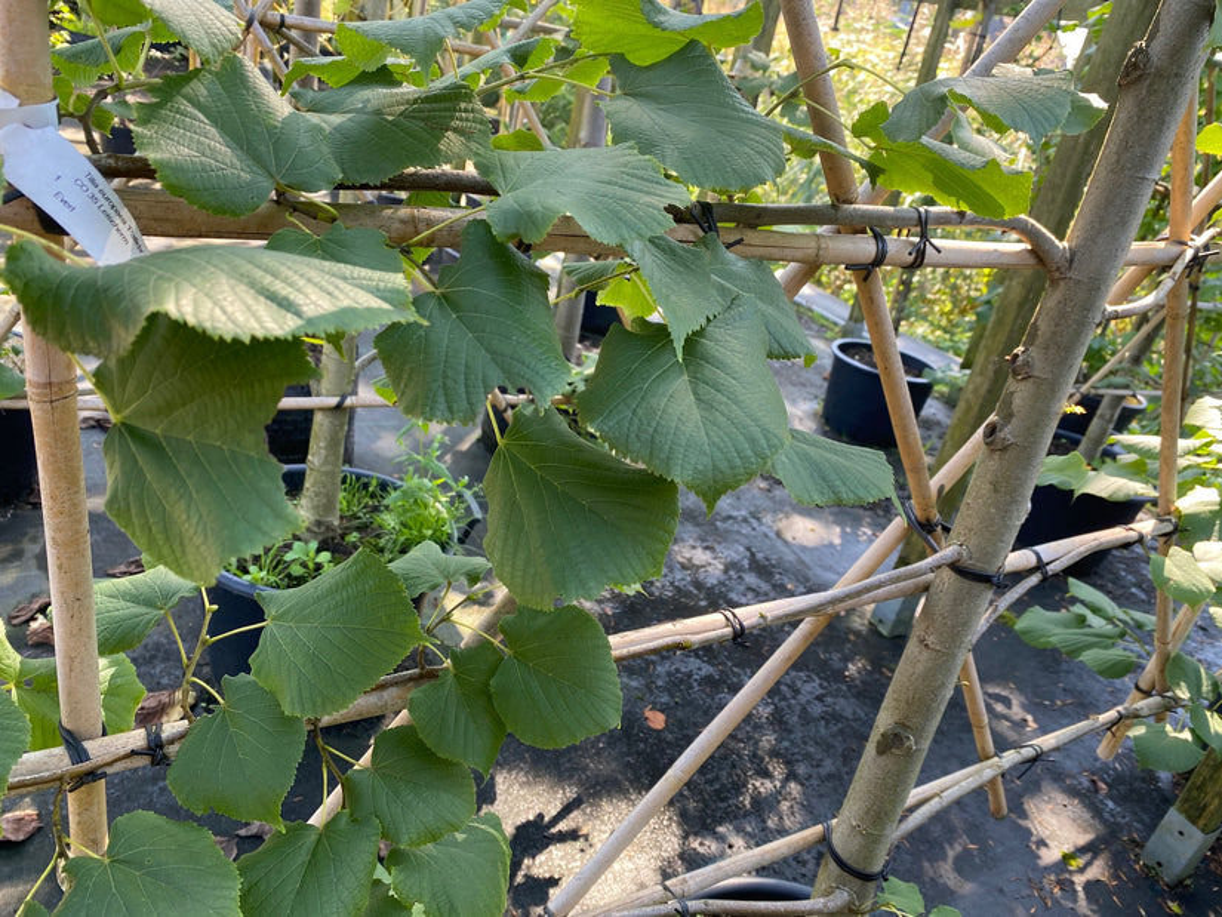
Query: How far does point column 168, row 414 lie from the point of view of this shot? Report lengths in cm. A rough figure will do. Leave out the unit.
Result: 55
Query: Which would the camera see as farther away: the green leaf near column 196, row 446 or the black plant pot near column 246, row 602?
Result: black plant pot
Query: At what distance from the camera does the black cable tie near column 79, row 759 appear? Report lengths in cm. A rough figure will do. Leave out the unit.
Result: 68
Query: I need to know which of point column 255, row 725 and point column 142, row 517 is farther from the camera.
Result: point column 255, row 725
